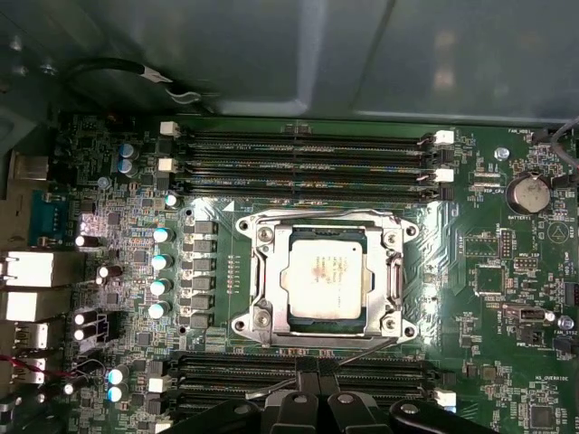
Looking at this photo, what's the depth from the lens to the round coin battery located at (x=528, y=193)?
19.7 cm
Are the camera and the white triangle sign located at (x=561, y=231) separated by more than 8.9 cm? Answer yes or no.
Yes
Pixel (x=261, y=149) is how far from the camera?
20.5 cm
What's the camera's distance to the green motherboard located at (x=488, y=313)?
19.9 cm
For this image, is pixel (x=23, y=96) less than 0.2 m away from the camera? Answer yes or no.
Yes
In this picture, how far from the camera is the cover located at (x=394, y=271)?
19.4 cm
